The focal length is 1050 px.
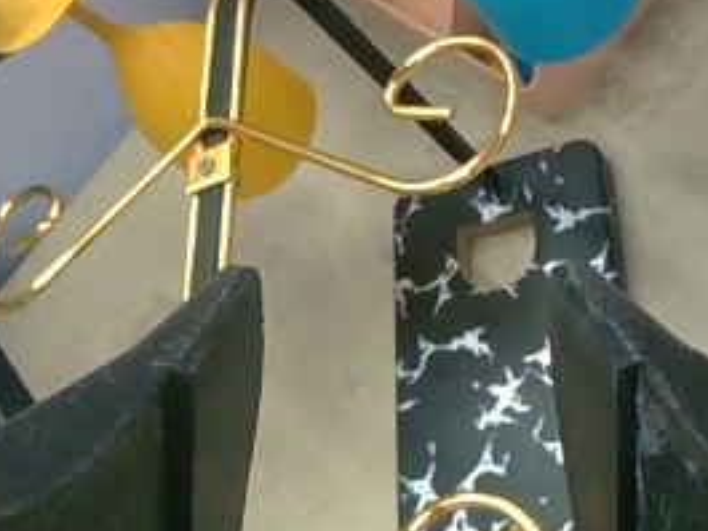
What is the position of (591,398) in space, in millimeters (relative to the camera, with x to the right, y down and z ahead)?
(25, 14, 113)

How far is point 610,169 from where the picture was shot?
618 millimetres

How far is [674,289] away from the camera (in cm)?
57.3

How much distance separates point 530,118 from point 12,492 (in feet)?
2.038

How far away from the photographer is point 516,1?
46.8 centimetres

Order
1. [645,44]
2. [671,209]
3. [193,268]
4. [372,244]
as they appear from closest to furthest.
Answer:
[193,268] < [671,209] < [645,44] < [372,244]

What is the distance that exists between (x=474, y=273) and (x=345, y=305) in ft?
0.324

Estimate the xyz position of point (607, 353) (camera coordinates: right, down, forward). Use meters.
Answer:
(0.026, 0.009, 0.106)

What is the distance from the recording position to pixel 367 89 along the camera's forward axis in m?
0.752

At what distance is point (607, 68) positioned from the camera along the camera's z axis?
25.60 inches

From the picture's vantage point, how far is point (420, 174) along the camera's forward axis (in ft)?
2.285

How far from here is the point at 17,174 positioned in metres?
0.884

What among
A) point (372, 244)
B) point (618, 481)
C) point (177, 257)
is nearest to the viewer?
point (618, 481)

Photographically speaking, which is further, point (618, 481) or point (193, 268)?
point (193, 268)

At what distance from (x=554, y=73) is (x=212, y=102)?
0.297 m

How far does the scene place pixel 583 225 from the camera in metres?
0.596

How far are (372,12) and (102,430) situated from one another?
0.713 m

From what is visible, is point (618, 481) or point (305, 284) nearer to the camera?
point (618, 481)

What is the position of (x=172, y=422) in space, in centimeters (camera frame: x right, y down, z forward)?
(-1.6, 1.4, 9.6)

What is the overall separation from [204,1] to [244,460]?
0.813m

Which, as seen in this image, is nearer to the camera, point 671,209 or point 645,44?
point 671,209

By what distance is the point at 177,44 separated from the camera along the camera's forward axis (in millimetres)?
535

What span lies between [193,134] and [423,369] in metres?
0.268
